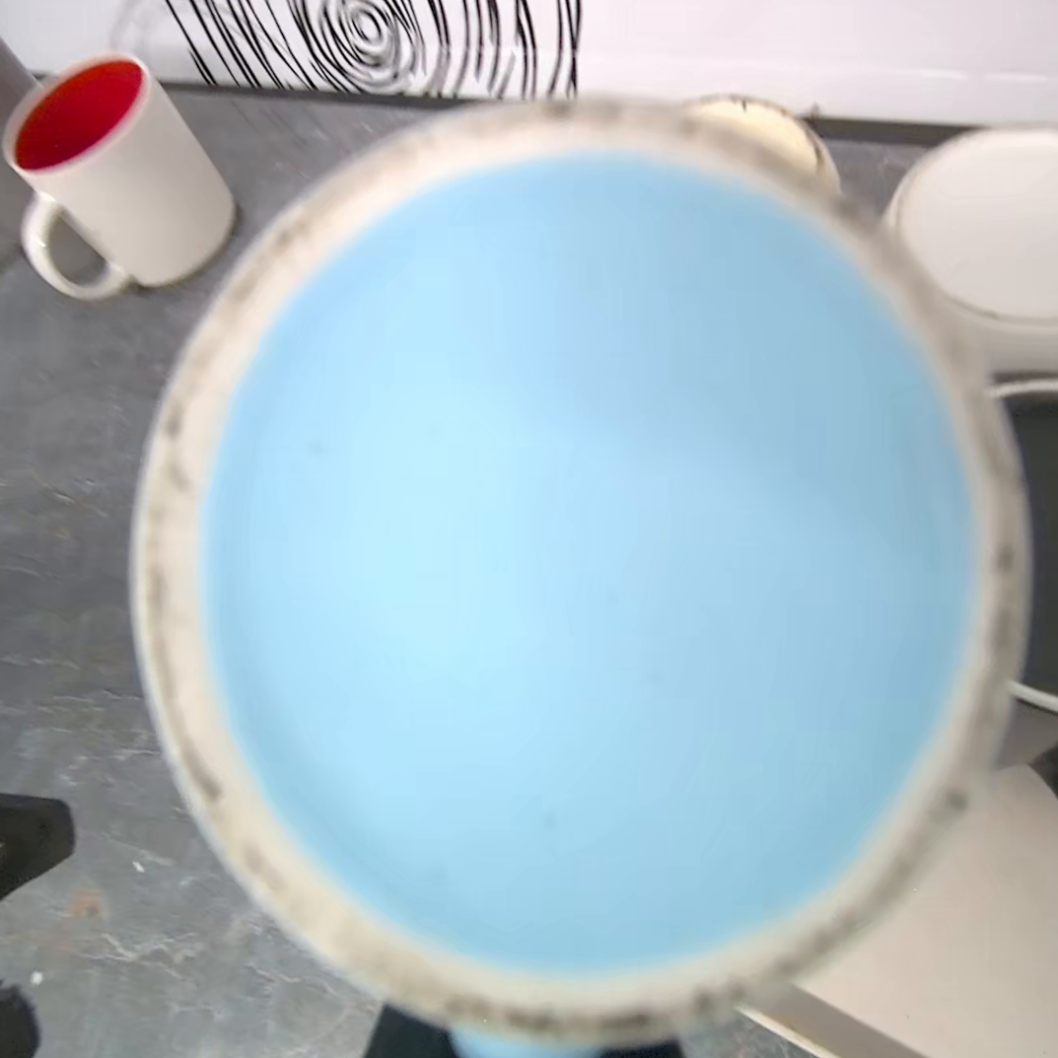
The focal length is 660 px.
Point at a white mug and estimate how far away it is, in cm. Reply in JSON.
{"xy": [111, 161], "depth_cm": 33.5}
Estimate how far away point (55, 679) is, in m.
0.32
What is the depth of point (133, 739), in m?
0.29
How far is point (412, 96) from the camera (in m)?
0.45
